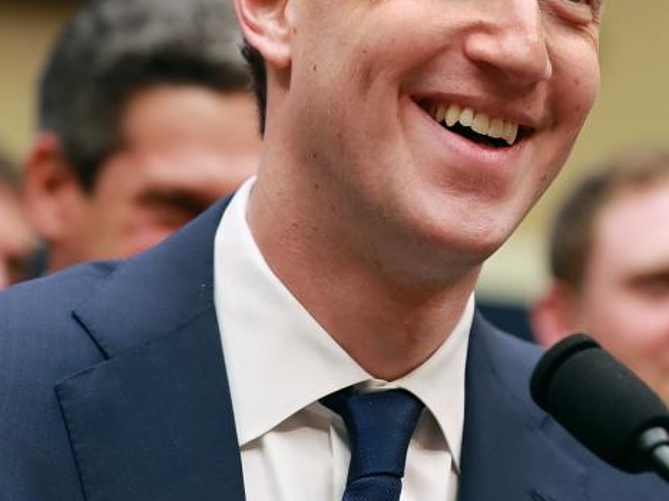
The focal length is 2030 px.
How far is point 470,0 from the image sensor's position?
1.99 m

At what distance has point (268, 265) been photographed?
6.90ft

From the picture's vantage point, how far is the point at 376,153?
1993 millimetres

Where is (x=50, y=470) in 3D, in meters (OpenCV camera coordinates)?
(-0.26, 0.20, 1.90)

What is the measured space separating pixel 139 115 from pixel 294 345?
115cm

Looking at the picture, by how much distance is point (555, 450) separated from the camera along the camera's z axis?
2.17 metres

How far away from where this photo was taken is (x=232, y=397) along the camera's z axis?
2035 millimetres

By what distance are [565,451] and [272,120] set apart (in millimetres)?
472

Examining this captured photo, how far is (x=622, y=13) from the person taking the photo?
6939 mm

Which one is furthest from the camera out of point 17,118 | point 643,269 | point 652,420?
point 17,118

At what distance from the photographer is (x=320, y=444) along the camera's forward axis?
2046 mm

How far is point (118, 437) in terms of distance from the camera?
195 cm

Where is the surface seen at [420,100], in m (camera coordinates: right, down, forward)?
(0.08, -0.15, 2.00)

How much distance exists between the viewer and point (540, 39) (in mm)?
1992

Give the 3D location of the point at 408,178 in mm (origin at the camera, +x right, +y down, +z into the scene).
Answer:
(73, -71, 1985)

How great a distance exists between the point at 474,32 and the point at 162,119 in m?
1.21

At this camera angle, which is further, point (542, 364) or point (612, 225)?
point (612, 225)

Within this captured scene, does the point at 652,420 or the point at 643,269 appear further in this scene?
the point at 643,269

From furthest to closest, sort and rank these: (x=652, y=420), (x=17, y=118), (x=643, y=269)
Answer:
(x=17, y=118), (x=643, y=269), (x=652, y=420)

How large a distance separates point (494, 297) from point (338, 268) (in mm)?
4495

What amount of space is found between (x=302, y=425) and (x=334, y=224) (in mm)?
206

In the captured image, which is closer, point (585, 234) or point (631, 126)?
point (585, 234)

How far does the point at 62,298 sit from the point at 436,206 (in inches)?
15.4
